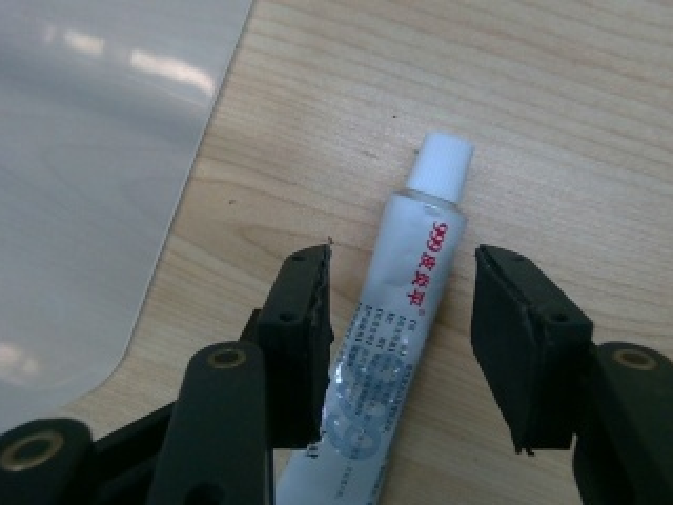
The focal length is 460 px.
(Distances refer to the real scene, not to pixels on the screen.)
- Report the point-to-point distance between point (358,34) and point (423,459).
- 5.0 inches
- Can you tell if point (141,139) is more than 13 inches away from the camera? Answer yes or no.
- no
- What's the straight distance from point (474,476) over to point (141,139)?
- 5.6 inches
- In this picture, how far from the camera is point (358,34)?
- 5.3 inches
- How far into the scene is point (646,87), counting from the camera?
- 4.9 inches
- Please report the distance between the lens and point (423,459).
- 5.3 inches
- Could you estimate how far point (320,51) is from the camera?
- 5.3 inches
